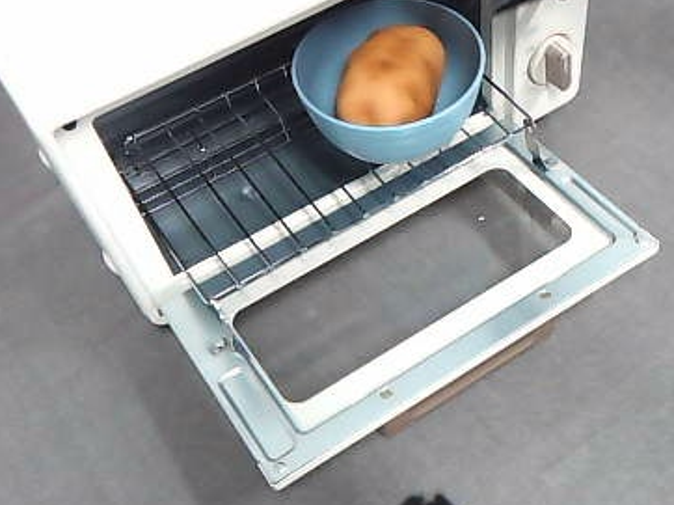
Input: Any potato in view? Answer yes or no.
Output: yes
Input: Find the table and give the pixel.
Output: (21, 388)
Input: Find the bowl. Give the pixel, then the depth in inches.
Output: (369, 135), 20 in
